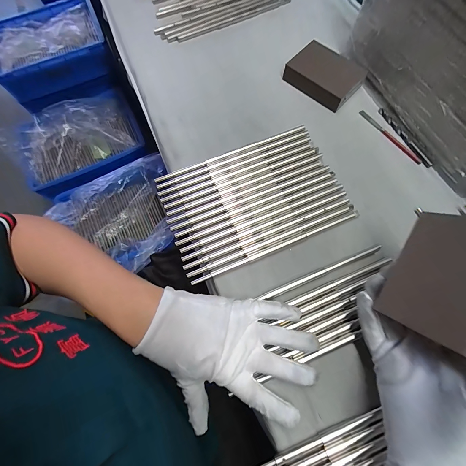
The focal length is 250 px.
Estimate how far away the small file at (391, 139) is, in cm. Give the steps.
Edges: (360, 111), (421, 163)
True size ≈ 11.0 cm
Apparent size = √((421 - 360)² + (163 - 111)²) = 80 px
Depth = focal length × true size / apparent size = 250 × 11.0 / 80 = 34.4 cm
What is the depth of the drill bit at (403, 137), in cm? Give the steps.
Edges: (381, 107), (432, 165)
True size ≈ 10.5 cm
Apparent size = √((432 - 381)² + (165 - 107)²) = 77 px
Depth = focal length × true size / apparent size = 250 × 10.5 / 77 = 34.1 cm
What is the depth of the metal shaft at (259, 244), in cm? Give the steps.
Edges: (187, 276), (352, 208)
True size ≈ 20.6 cm
Apparent size = √((352 - 187)² + (276 - 208)²) = 178 px
Depth = focal length × true size / apparent size = 250 × 20.6 / 178 = 28.9 cm
